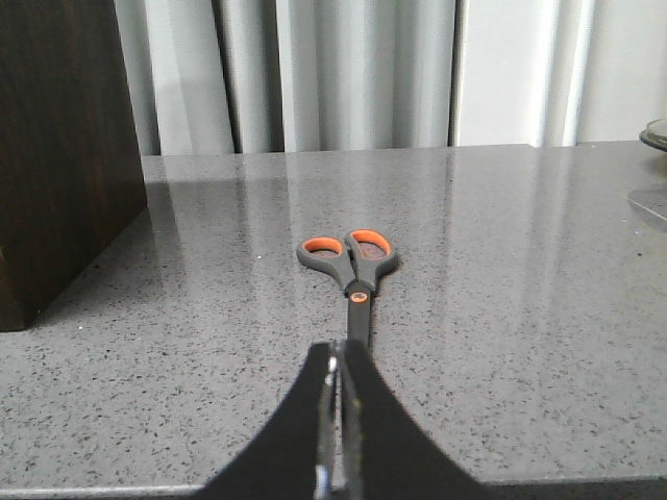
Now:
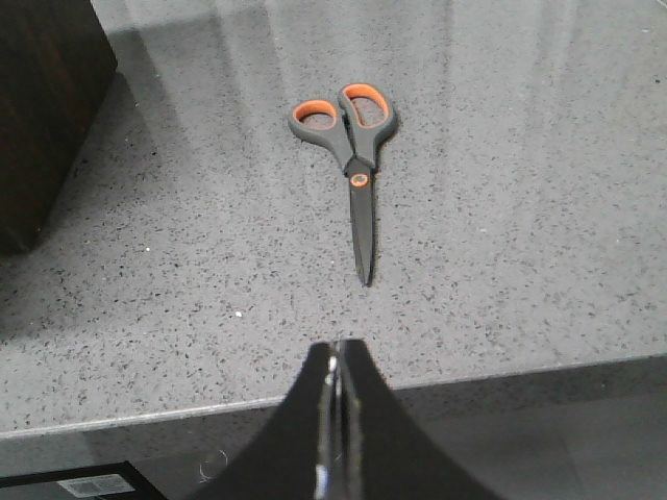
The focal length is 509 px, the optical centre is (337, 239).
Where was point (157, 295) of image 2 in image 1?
[138, 377]
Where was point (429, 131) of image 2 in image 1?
[428, 271]
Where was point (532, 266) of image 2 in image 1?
[529, 385]
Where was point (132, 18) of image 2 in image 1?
[170, 176]
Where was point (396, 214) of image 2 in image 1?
[393, 330]
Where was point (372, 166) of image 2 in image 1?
[372, 288]
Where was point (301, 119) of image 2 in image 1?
[309, 251]
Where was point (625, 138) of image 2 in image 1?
[614, 292]
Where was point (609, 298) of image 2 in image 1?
[611, 419]
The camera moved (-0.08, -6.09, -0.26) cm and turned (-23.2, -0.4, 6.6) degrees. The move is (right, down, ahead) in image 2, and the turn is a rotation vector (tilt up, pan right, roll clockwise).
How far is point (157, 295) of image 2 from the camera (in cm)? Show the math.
Same point in image 1: (138, 377)
Lens distortion: small
Without the rotation = (138, 377) rotated by (23.2, 0.4, -6.6) degrees = (154, 189)
Parallax in y = 189 - 295 = -106 px
Pixels from centre = 189 - 239 = -50 px
Depth = (focal length * move down - pixels from centre * move ahead) / parallax = (509 * (-6.09) - (-50) * (-0.26)) / (-106) = (-3099.81 - 13) / (-106) = -3112.81 / (-106) = 29.4 cm
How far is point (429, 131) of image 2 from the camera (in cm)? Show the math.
Same point in image 1: (428, 271)
Lens distortion: small
Without the rotation = (428, 271) rotated by (23.2, 0.4, -6.6) degrees = (428, 46)
Parallax in y = 46 - 131 = -85 px
Pixels from centre = 46 - 239 = -193 px
Depth = (focal length * move down - pixels from centre * move ahead) / parallax = (509 * (-6.09) - (-193) * (-0.26)) / (-85) = (-3099.81 - 50.18) / (-85) = -3149.99 / (-85) = 37.1 cm
